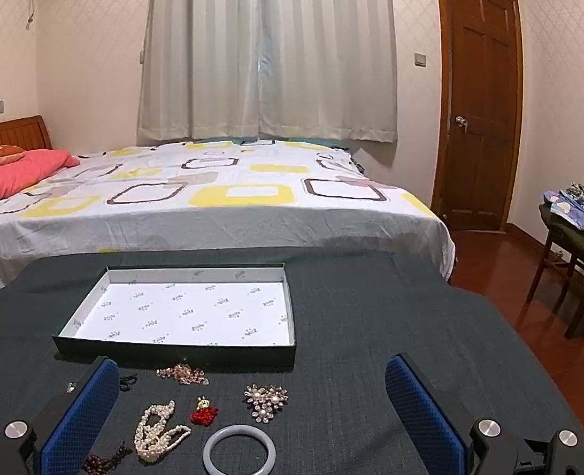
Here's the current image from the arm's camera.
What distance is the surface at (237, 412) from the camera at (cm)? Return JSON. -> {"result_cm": 30.9}
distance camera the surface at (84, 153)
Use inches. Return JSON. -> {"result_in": 77.1}
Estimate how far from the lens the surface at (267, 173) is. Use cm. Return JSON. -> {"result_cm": 109.9}
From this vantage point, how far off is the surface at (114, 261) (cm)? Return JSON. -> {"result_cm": 64.6}
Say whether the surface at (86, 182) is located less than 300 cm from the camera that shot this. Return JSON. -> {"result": true}
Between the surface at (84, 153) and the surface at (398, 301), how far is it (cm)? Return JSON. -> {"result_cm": 230.0}
